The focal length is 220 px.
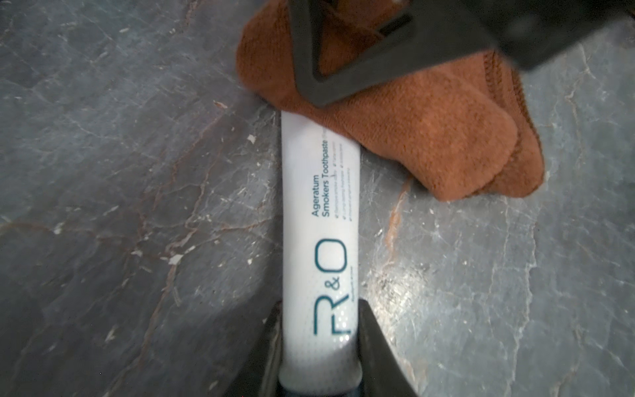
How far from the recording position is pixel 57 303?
0.280 feet

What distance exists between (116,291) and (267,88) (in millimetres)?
103

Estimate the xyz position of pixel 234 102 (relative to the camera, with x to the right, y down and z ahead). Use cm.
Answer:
(-4.6, -4.7, 12.2)

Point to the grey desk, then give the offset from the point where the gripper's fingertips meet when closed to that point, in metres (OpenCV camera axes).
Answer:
(103, 172), offset (-0.098, -0.059, 0.005)

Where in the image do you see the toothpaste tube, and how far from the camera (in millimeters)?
(319, 206), 91 millimeters

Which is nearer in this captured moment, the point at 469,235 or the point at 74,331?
the point at 74,331

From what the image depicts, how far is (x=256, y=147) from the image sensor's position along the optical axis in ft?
0.383

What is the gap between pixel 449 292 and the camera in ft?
0.374

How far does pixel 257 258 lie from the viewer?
102 millimetres

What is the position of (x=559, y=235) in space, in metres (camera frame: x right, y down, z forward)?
(0.149, 0.024, 0.137)

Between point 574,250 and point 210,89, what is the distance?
0.233 metres

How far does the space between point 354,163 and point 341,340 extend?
0.223ft

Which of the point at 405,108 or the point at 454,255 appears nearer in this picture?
the point at 405,108

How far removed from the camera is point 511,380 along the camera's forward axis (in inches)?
4.22

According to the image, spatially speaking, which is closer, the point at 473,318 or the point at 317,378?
the point at 317,378

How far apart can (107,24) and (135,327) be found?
147mm

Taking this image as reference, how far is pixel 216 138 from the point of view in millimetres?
114

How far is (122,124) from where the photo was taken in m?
0.108

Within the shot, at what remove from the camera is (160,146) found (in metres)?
0.108
